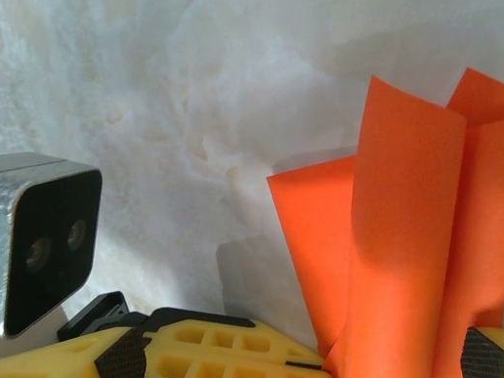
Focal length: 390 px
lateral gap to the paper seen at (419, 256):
right by 1.0 inches
